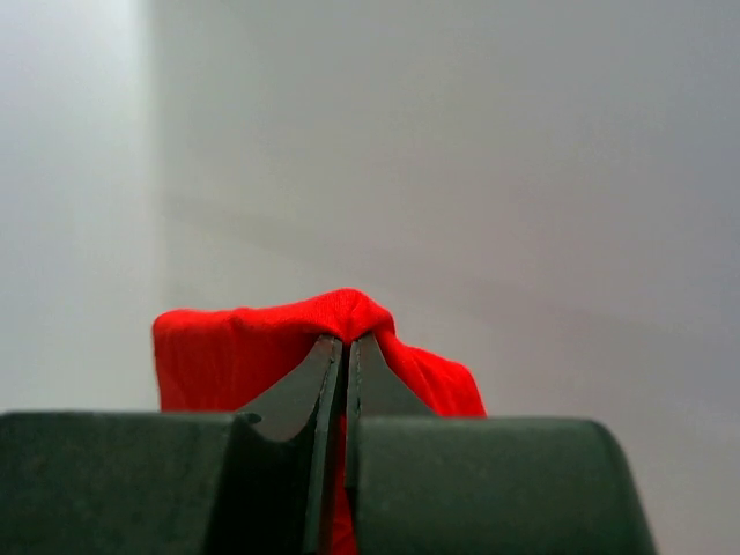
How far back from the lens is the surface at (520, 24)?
46.4 centimeters
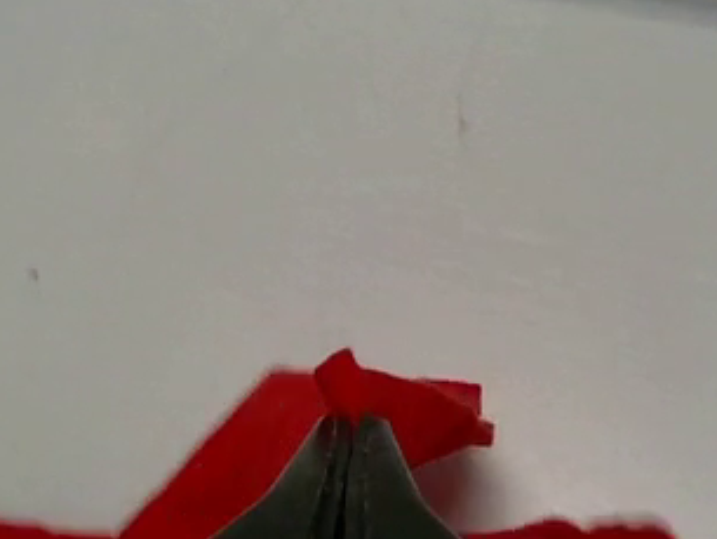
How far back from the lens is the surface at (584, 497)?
28.7 centimeters
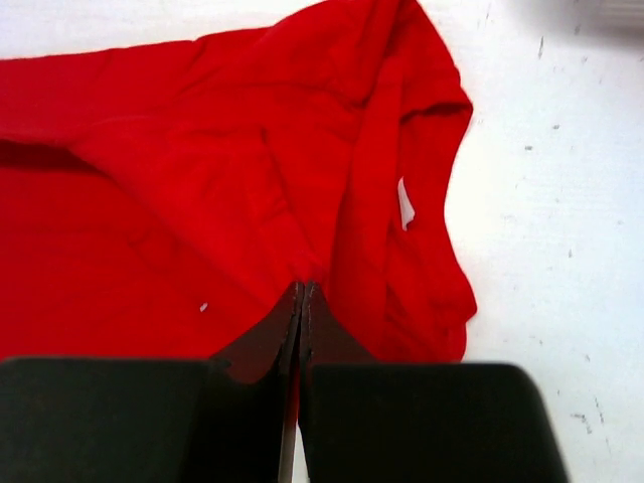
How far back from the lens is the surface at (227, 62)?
28.2 centimeters
